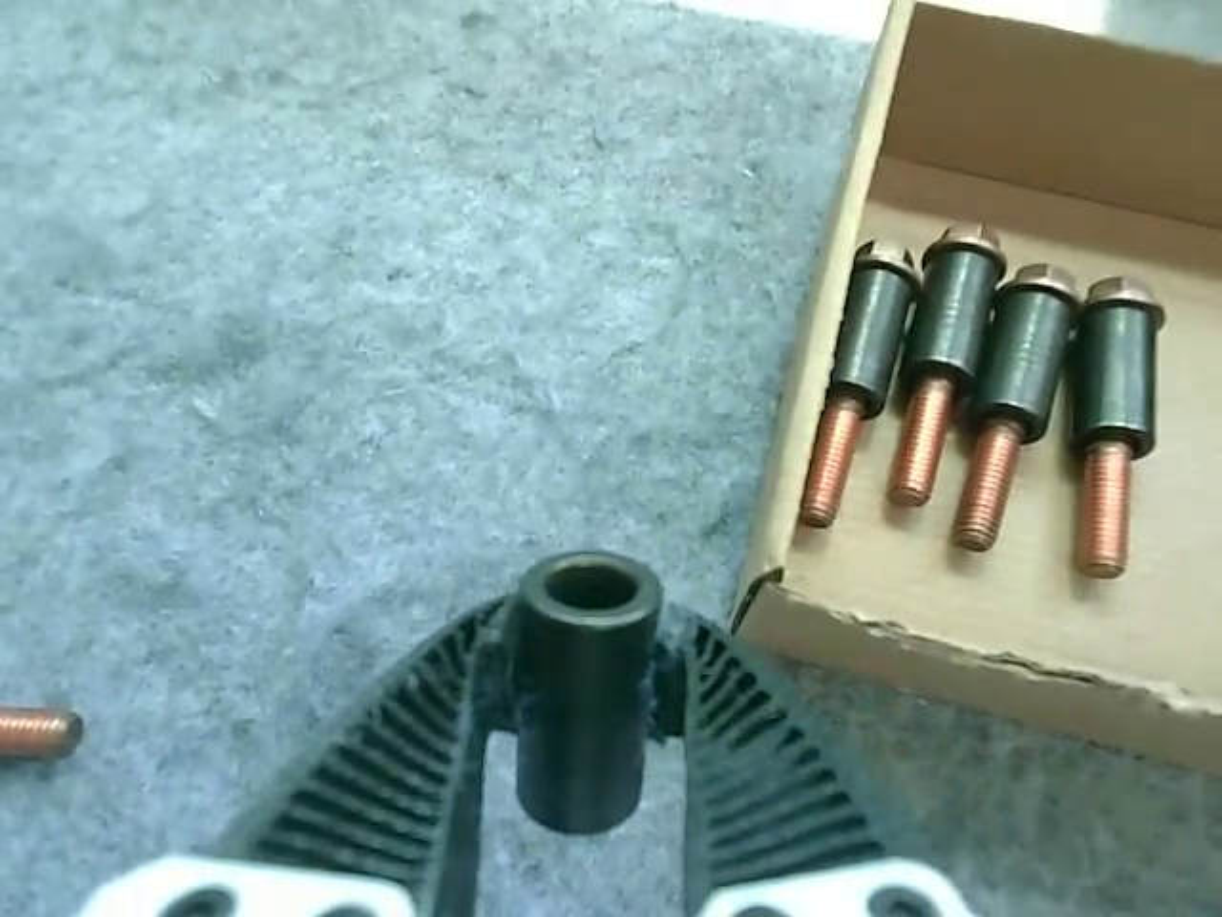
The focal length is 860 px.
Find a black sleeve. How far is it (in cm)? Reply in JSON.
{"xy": [583, 679], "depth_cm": 11.3}
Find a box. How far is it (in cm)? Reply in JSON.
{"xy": [957, 660], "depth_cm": 14.4}
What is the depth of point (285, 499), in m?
0.203
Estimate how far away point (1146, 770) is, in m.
0.181
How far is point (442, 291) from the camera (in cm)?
22.8
